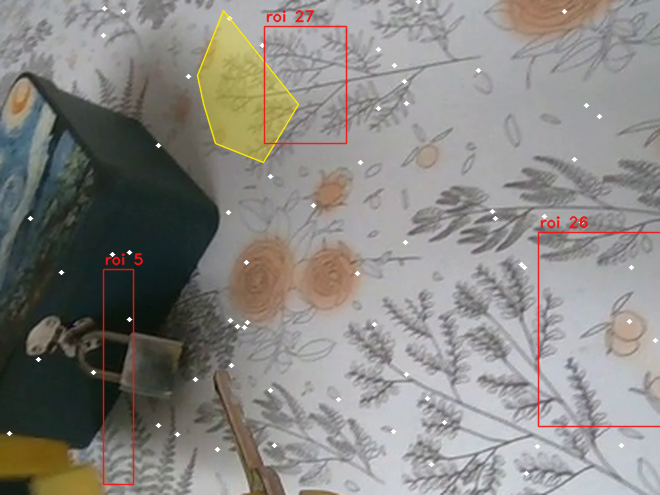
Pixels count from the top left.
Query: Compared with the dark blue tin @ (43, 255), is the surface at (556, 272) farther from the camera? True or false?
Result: false
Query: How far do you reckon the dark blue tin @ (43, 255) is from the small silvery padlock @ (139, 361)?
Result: 6.8 centimeters
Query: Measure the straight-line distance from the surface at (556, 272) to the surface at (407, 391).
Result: 6.9 centimeters
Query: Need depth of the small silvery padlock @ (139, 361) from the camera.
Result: 32.3 centimeters
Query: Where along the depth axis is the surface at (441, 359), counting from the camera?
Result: 24.8 centimeters
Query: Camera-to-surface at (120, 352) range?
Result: 33.3 centimeters
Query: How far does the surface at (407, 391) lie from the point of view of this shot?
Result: 25.4 centimeters
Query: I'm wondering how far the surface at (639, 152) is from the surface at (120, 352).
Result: 24.6 centimeters
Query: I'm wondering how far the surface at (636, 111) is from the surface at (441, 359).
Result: 10.4 centimeters
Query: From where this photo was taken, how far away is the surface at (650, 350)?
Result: 20.6 centimeters
